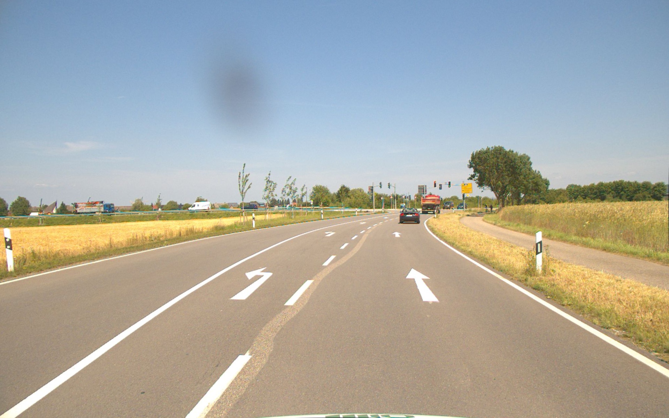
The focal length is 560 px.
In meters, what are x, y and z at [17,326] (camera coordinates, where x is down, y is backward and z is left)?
(1.43, -6.97, 3.99)

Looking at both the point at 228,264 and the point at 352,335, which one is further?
the point at 228,264

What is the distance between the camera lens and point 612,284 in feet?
34.5

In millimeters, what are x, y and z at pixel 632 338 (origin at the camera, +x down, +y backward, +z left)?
(1464, -6490, -3371)

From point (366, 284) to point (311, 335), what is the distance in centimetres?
435

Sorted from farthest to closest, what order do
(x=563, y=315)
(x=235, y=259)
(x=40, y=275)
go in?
(x=235, y=259)
(x=40, y=275)
(x=563, y=315)

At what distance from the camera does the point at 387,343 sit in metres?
6.14

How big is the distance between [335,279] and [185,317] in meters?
4.28

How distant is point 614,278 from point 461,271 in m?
3.23

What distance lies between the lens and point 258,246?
68.6 feet

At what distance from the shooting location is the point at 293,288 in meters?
10.2

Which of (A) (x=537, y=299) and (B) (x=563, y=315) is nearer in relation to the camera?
(B) (x=563, y=315)

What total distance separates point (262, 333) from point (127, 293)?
4.01 meters

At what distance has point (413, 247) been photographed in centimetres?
2016

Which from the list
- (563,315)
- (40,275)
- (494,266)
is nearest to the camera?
(563,315)

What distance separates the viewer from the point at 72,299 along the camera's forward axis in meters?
9.13

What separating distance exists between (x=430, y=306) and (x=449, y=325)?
4.37 ft

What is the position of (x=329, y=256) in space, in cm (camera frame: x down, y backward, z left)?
(143, -1676, 30)

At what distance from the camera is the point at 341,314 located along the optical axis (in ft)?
25.5

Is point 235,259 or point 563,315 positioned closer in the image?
point 563,315

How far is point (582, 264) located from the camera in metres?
14.2

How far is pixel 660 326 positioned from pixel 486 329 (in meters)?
2.08

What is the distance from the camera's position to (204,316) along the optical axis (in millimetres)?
7637
